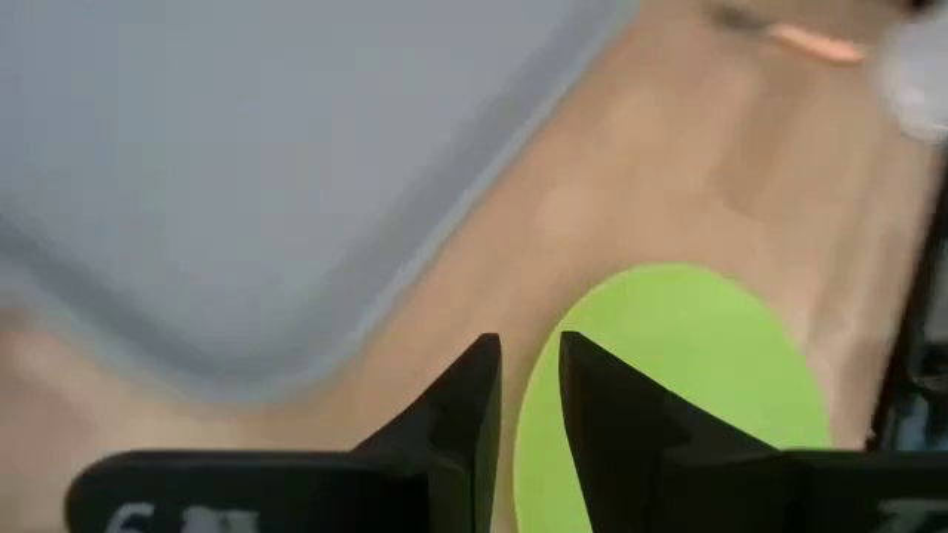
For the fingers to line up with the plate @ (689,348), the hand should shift 133 millimeters right.
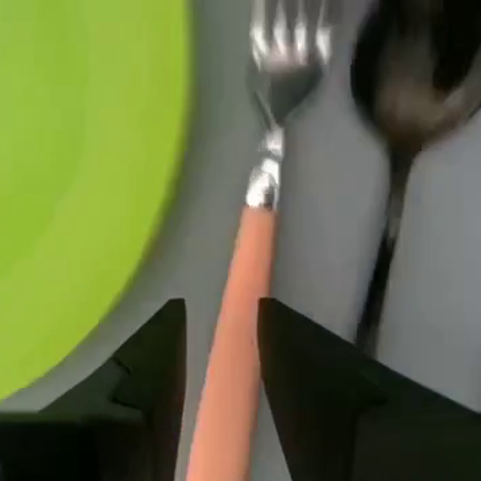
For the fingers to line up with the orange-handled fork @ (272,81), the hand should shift 16 millimeters right.
